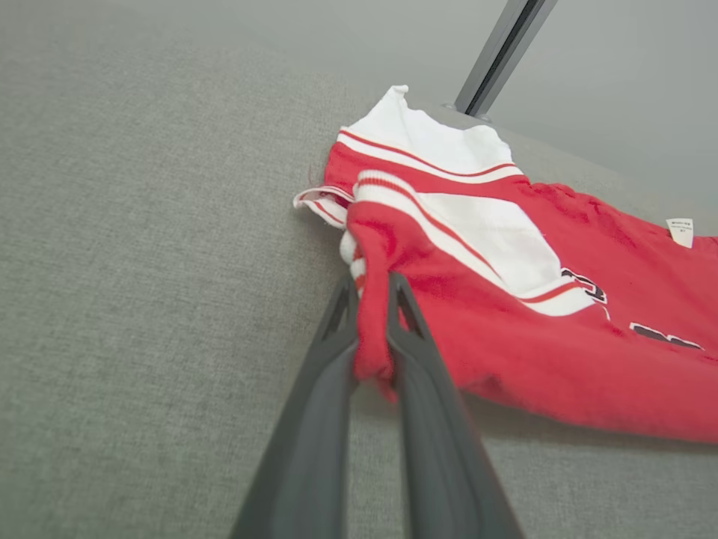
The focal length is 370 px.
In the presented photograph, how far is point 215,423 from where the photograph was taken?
0.16m

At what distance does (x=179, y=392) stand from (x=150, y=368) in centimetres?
1.6

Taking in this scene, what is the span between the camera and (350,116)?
318mm

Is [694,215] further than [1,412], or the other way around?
[694,215]

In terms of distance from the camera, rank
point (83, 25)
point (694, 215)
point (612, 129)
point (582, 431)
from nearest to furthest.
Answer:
point (582, 431) → point (83, 25) → point (694, 215) → point (612, 129)

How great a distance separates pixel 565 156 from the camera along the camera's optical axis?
1.338 feet

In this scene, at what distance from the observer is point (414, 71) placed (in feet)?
2.08

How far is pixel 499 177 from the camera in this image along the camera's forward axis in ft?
0.99

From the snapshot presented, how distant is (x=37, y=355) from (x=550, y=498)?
242mm

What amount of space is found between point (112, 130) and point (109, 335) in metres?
0.14

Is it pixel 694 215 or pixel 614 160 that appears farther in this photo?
pixel 614 160

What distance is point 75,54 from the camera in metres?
0.28

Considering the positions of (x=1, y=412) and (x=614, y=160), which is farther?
(x=614, y=160)

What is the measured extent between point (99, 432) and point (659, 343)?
32.0 centimetres

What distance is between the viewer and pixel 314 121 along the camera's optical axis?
0.30 meters

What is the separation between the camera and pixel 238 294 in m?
0.19

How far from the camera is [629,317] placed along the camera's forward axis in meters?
0.24

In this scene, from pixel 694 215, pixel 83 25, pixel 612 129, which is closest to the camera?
pixel 83 25

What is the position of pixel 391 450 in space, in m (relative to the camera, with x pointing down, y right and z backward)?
(0.084, 0.015, -0.170)

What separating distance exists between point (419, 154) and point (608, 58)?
1.804 ft

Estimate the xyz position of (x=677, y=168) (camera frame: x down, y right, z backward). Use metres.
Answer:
(-0.218, 0.692, -0.723)

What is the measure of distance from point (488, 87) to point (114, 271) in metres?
0.69

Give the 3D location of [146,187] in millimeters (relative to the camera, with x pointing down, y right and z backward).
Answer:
(-47, -122, -213)
